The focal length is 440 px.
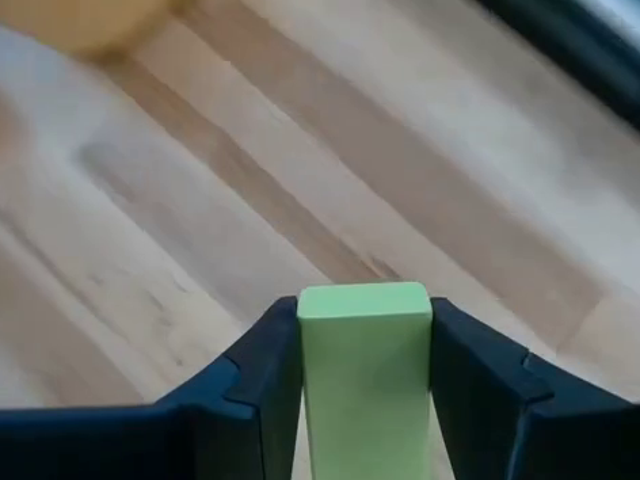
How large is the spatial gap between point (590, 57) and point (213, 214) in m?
0.180

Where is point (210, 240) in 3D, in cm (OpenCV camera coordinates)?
(-5.1, 0.0, 20.9)

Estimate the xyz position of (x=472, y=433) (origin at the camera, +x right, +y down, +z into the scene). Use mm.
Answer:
(26, 33, 75)

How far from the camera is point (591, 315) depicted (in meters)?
0.193

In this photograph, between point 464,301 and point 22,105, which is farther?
point 22,105

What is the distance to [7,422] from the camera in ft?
0.118

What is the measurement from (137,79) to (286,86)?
0.241ft

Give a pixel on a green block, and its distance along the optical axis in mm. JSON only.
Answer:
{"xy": [366, 362], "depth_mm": 95}

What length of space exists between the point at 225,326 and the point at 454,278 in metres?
0.108

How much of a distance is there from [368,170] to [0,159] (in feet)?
0.596

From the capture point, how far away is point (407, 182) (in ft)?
0.664

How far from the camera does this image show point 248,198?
0.208 m

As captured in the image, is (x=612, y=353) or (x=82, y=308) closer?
(x=612, y=353)

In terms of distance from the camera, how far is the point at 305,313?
94mm

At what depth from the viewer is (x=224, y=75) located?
0.694 ft

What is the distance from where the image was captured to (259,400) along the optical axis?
0.062m

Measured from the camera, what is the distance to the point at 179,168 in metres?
0.211
